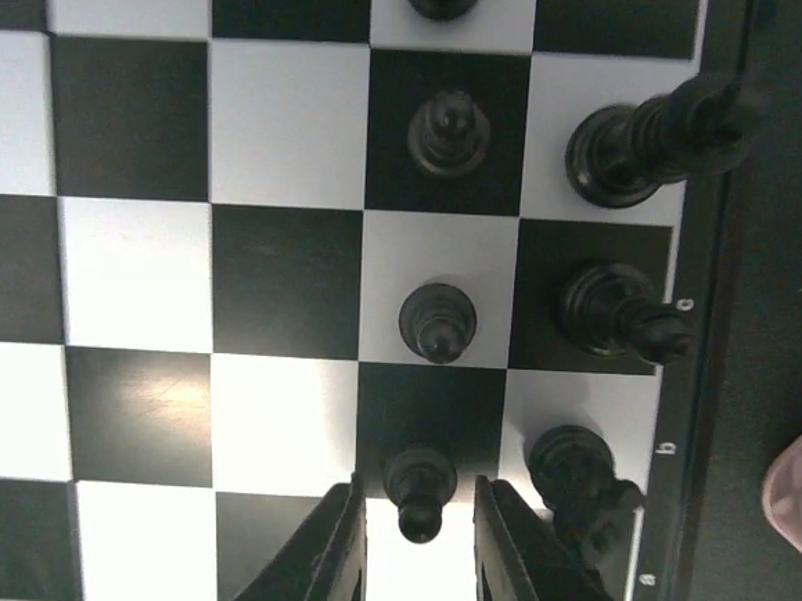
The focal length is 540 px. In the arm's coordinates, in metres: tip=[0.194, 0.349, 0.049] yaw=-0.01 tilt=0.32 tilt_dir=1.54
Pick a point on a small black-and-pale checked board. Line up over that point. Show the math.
Small black-and-pale checked board: at (207, 223)
Where the gripper would land: (421, 495)
Offset right in the picture ~ -0.044 m
Offset up in the picture ~ 0.051 m
Picture right, in the arm's axes = (cos(yaw), sin(yaw)) = (cos(-0.01), sin(-0.01)) = (1.000, -0.010)
Picture up, in the arm's axes = (-sin(yaw), cos(yaw)) = (0.010, 1.000)
Move = offset right * picture right + offset up * picture up = -0.044 * (1.000, -0.010) + 0.051 * (0.010, 1.000) = (-0.043, 0.051) m
Goal = tip + move = (0.194, 0.349) + (-0.043, 0.051) = (0.151, 0.400) m
Distance to move = sqrt((-0.043)**2 + 0.051**2) = 0.067 m
Lined up before the move (within 0.02 m)? 0.067 >= 0.02, so no
